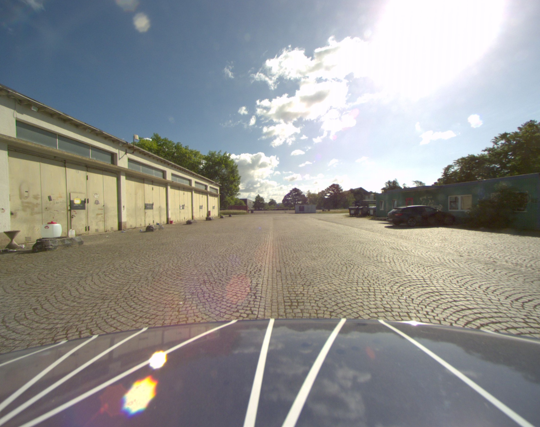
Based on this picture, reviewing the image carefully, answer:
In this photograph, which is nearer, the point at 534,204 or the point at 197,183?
the point at 534,204

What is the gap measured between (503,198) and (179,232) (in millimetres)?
19150

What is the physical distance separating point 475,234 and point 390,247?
6768 mm

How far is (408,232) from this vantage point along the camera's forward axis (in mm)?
12706

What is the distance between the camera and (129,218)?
14340mm

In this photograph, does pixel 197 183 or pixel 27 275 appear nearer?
pixel 27 275

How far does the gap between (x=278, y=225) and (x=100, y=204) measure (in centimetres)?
1279

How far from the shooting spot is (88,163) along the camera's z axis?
1094cm

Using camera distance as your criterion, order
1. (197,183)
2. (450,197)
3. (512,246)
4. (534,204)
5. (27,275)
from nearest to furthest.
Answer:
(27,275), (512,246), (534,204), (450,197), (197,183)

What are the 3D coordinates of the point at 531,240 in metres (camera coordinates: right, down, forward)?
(11.26, 1.18, 8.96)

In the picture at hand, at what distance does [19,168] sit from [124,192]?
5446mm

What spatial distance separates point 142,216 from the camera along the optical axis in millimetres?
15604

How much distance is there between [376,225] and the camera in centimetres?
1764

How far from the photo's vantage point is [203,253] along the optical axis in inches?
303

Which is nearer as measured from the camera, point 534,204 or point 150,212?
point 534,204

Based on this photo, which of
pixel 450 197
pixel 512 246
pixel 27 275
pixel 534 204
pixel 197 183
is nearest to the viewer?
pixel 27 275

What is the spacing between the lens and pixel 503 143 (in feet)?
108

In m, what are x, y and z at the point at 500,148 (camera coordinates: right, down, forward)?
(37.15, -10.43, 33.70)

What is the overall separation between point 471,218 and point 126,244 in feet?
61.0

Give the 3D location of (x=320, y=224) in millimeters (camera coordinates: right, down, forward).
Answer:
(4597, 1013, 19417)

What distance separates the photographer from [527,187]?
1122 cm

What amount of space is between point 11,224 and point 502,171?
177 feet

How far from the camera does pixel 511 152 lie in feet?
105
